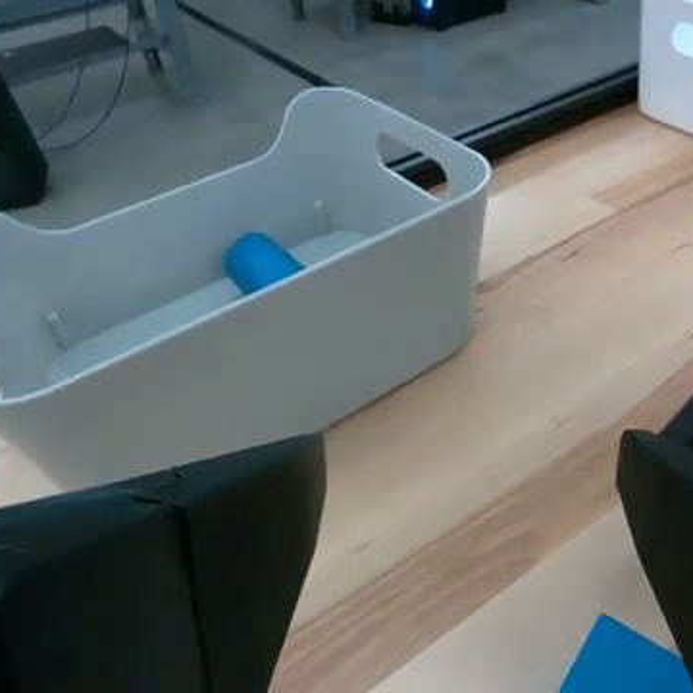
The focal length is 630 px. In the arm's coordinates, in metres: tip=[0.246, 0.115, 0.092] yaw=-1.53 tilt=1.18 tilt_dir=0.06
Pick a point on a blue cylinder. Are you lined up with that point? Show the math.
Blue cylinder: pixel (258, 260)
Where the gripper would land if lowered vertically: (463, 690)
Error right in the image ≈ -0.092 m
Error up in the image ≈ 0.194 m
Image right, in the arm's axes = (cos(yaw), sin(yaw)) = (cos(-1.53), sin(-1.53)) = (0.041, -0.999)
Image up, in the arm's axes = (-sin(yaw), cos(yaw)) = (0.999, 0.041)
Move = error right · image right + error up · image up = -0.092 · (0.041, -0.999) + 0.194 · (0.999, 0.041) = (0.190, 0.100) m
Goal = tip + move = (0.246, 0.115) + (0.190, 0.100) = (0.436, 0.215) m
Length of the move = √(0.190² + 0.100²) = 0.215 m
Lined up (within 0.02 m)? 0.215 ≥ 0.02, so no
